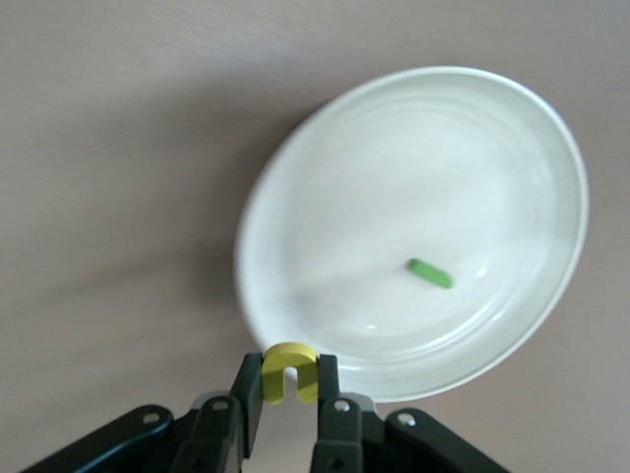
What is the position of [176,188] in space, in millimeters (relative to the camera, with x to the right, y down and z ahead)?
(-73, -25, 197)

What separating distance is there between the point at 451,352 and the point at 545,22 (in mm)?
197

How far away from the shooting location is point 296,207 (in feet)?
0.666

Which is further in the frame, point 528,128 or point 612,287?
point 612,287

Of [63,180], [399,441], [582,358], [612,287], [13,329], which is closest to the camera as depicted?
[399,441]

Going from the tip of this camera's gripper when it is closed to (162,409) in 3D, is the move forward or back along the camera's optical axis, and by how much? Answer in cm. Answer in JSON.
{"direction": "back", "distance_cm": 5.0}

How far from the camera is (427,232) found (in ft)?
0.736

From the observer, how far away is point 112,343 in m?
0.225

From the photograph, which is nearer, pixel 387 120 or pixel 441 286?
pixel 387 120

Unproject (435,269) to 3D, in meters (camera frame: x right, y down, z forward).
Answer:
(0.072, 0.019, 0.232)

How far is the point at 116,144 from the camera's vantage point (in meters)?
0.184

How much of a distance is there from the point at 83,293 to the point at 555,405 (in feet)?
1.165

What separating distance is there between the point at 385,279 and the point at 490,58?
13.3 centimetres

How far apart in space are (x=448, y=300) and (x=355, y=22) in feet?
0.557

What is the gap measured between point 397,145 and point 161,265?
14.4 centimetres

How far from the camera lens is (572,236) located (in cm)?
22.1

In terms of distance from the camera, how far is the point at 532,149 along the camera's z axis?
0.206 meters

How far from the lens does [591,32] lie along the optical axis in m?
0.199

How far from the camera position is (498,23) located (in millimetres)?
191

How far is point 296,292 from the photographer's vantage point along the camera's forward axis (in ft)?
0.727

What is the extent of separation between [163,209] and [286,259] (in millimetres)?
70

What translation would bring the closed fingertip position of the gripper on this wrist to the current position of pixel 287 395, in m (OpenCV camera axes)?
(-0.010, 0.049, 0.098)

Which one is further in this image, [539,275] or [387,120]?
[539,275]

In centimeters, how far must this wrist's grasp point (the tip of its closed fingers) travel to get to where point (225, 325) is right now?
8.2

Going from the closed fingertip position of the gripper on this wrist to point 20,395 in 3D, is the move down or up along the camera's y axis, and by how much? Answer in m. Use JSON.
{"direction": "down", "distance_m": 0.036}

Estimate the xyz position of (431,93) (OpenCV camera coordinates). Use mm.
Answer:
(56, -71, 186)

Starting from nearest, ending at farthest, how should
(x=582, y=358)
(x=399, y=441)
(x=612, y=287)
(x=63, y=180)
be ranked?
(x=399, y=441) < (x=63, y=180) < (x=612, y=287) < (x=582, y=358)
